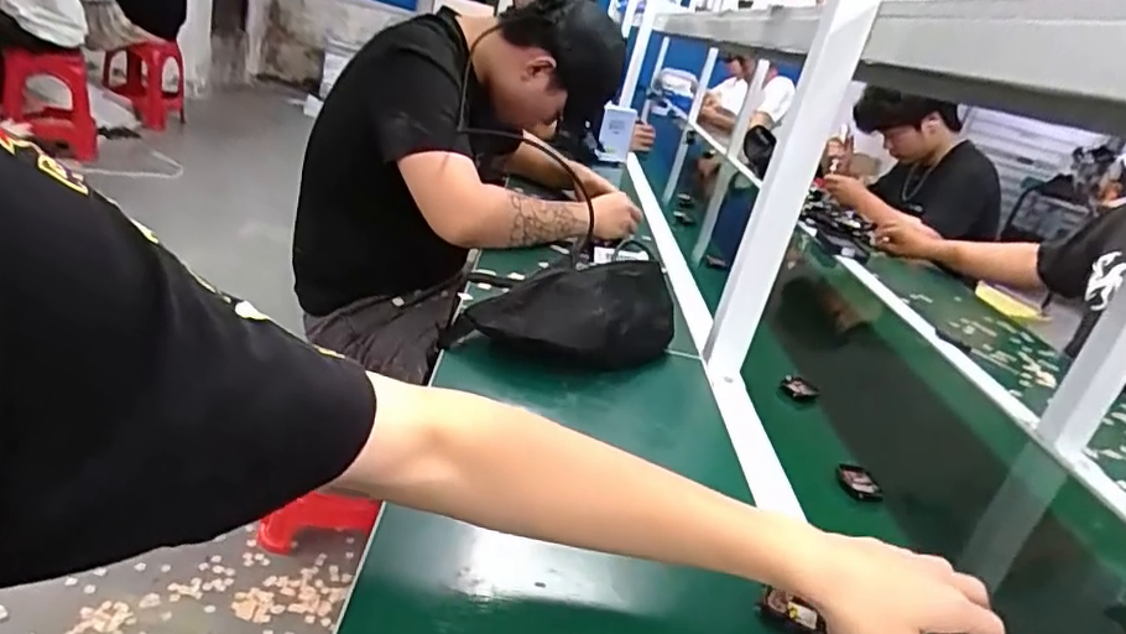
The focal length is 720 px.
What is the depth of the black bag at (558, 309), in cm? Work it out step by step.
Edge pixels: (446, 330), (673, 330)
Physical size ~ 25.0 cm
Size in pixels = 673 - 446 = 227 px
Distance = focal length * physical size / size in pixels = 720 * 25.0 / 227 = 79.3 cm
